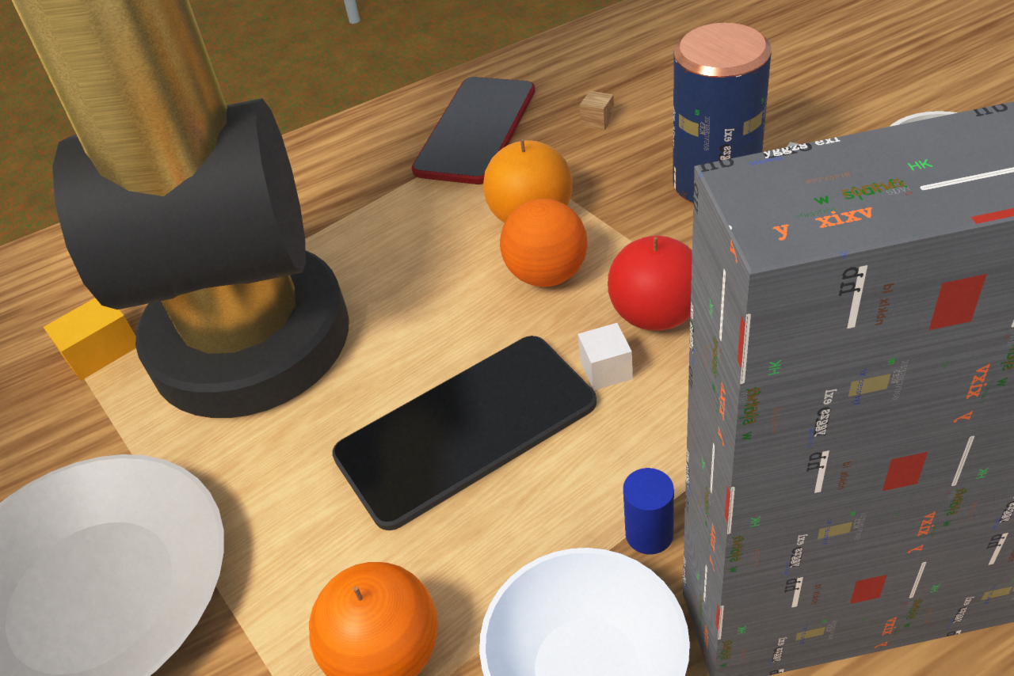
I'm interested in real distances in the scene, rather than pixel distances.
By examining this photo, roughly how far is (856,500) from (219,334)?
41.6 cm

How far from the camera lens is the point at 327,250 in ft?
2.497

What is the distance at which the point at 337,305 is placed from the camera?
671mm

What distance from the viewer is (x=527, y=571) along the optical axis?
51.2 cm

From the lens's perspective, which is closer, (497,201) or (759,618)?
(759,618)

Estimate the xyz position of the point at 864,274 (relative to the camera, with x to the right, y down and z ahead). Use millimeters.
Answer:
(107, -19, 291)

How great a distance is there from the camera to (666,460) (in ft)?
1.935

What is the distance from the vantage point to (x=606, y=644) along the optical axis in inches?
20.11

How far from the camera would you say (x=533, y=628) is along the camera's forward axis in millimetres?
516

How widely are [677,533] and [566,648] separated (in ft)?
0.310

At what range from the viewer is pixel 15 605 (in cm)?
56.9

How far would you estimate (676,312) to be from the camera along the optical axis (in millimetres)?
629

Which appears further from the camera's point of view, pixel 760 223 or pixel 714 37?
pixel 714 37

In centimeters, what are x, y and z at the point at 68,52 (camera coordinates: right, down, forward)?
(-22.4, -14.6, 49.7)

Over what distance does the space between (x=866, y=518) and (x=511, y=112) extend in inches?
21.42

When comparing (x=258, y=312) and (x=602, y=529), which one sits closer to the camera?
(x=602, y=529)

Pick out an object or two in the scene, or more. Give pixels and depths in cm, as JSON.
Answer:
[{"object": "block", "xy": [91, 337], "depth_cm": 68.2}]

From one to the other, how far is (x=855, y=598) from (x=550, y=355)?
0.263 meters
